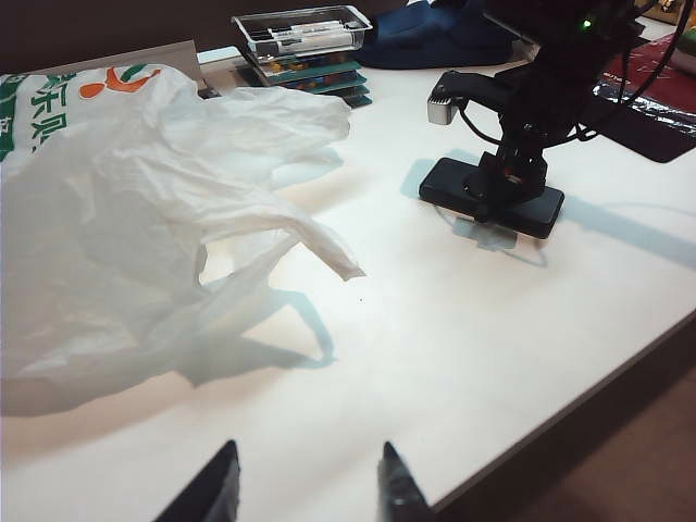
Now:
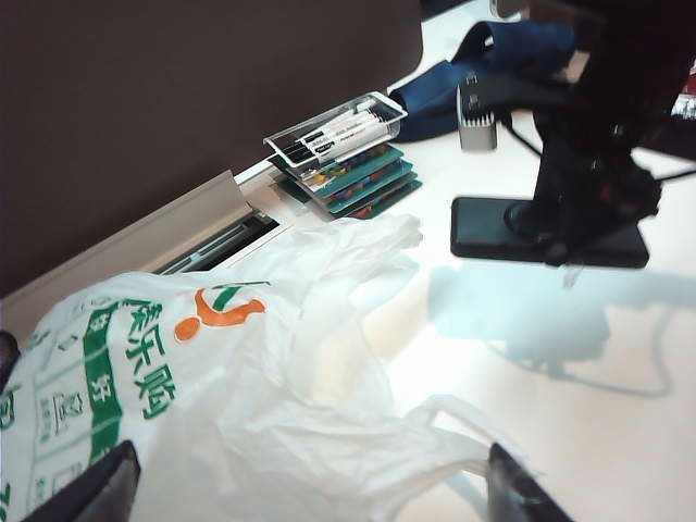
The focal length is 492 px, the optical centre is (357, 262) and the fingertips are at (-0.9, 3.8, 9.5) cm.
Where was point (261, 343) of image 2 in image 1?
[148, 96]
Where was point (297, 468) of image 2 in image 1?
[148, 190]
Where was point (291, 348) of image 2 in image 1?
[173, 100]
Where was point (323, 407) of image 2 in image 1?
[185, 154]
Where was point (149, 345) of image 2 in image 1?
[54, 96]
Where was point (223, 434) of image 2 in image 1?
[94, 162]
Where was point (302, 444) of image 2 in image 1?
[159, 175]
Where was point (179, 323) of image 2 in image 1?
[86, 85]
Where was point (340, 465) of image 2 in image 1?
[186, 198]
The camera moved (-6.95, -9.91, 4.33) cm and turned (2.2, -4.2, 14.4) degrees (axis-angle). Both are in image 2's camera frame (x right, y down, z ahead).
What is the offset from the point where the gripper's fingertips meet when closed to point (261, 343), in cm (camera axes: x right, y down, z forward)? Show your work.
In image 1: (148, 96)
Lens distortion: small
Corrected for the turn = (148, 96) rotated by (-2.2, 4.2, -14.4) degrees = (160, 171)
Disparity in y = 171 − 343 = -172 px
Pixels from centre = 171 − 262 = -91 px
Depth = (focal length × move down − pixels from centre × move ahead) / disparity = (492 × (-9.91) − (-91) × 4.33) / (-172) = (-4875.72 − (-394.03)) / (-172) = -4481.69 / (-172) = 26.1 cm
Right of the camera = (x − centre x) × depth / focal length = (261 − 357) × 26.1 / 492 = -5.1 cm
Down from the camera = (y − centre y) × depth / focal length = (343 − 262) × 26.1 / 492 = 4.3 cm
From the fingertips = (right, down, depth) − fingertips = (-5.1, 4.3, 26.1) − (-0.9, 3.8, 9.5) = (-4.2, 0.5, 16.6) cm
If I closed now, would that point be between the fingertips? no
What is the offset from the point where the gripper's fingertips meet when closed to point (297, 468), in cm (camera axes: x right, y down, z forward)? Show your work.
In image 1: (148, 190)
Lens distortion: small
Corrected for the turn = (148, 190) rotated by (-2.2, 4.2, -14.4) degrees = (181, 259)
Disparity in y = 259 − 468 = -209 px
Pixels from centre = 259 − 262 = -3 px
Depth = (focal length × move down − pixels from centre × move ahead) / disparity = (492 × (-9.91) − (-3) × 4.33) / (-209) = (-4875.72 − (-12.99)) / (-209) = -4862.73 / (-209) = 23.3 cm
Right of the camera = (x − centre x) × depth / focal length = (297 − 357) × 23.3 / 492 = -2.8 cm
Down from the camera = (y − centre y) × depth / focal length = (468 − 262) × 23.3 / 492 = 9.8 cm
From the fingertips = (right, down, depth) − fingertips = (-2.8, 9.8, 23.3) − (-0.9, 3.8, 9.5) = (-1.9, 6.0, 13.8) cm
If I closed now, would that point be between the fingertips? no
